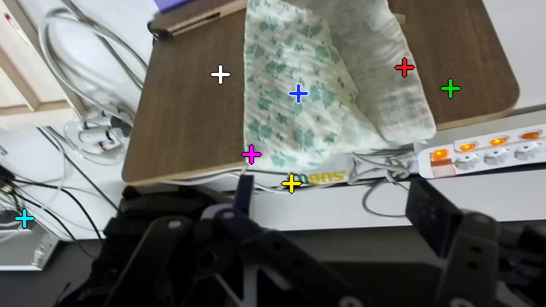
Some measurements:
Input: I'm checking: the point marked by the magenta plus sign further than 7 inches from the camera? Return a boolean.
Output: true
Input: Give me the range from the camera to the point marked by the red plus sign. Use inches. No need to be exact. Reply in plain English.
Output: It's 10 inches away.
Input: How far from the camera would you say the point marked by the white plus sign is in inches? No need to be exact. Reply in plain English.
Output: I'd estimate 15 inches.
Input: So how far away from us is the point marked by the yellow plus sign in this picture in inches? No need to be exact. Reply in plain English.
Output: It's about 27 inches away.
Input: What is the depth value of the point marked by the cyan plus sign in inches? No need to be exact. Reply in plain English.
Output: Close to 38 inches.
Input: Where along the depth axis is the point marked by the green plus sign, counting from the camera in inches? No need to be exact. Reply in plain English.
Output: 10 inches, roughly.
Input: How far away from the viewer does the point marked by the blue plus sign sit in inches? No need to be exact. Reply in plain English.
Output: It's about 11 inches away.
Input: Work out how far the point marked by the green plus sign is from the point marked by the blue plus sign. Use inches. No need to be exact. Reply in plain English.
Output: Looks like 5 inches.
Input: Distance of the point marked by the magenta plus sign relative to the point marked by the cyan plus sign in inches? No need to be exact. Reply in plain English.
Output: Around 40 inches.
